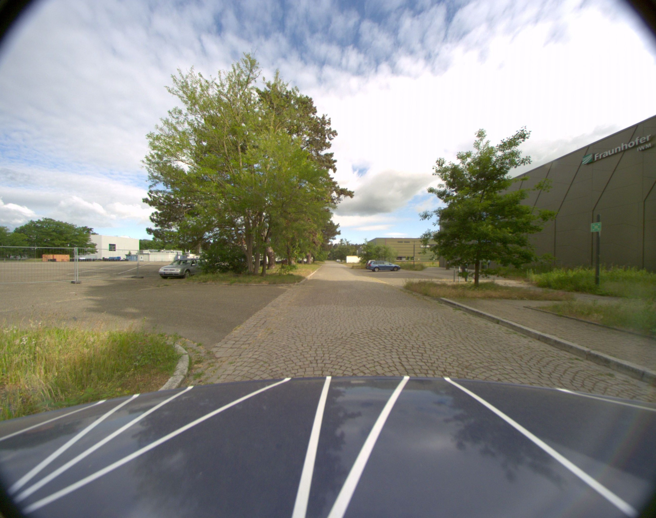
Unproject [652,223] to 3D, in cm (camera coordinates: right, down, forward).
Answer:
(1922, -228, 1370)

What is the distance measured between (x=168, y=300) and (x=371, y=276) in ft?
61.5

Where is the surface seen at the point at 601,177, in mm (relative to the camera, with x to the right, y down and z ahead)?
(19252, -5906, 16305)

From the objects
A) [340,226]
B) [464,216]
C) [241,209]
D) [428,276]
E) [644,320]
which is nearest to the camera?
[644,320]

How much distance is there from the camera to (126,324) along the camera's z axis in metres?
5.84

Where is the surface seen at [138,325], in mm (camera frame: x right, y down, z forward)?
(-4781, 1600, 5765)

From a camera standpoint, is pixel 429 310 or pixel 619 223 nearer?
pixel 429 310

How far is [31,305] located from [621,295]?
72.6ft

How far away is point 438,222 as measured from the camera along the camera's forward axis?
10798 millimetres

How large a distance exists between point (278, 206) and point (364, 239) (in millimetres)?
33318

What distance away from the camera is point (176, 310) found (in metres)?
7.24

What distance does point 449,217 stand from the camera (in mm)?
10503

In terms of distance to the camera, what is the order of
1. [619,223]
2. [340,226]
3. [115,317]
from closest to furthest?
1. [115,317]
2. [619,223]
3. [340,226]

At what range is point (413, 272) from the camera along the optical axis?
28.8 metres

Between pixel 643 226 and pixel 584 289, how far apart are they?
28.6ft

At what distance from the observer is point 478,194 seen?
1058 cm

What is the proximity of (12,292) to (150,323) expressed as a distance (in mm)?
10621

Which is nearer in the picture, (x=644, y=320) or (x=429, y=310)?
(x=644, y=320)

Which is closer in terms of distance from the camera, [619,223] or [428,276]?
[619,223]

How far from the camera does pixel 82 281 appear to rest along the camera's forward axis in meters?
15.2

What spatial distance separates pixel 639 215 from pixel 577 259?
14.8 feet

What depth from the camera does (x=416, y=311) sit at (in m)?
7.55

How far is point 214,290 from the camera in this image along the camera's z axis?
1178cm
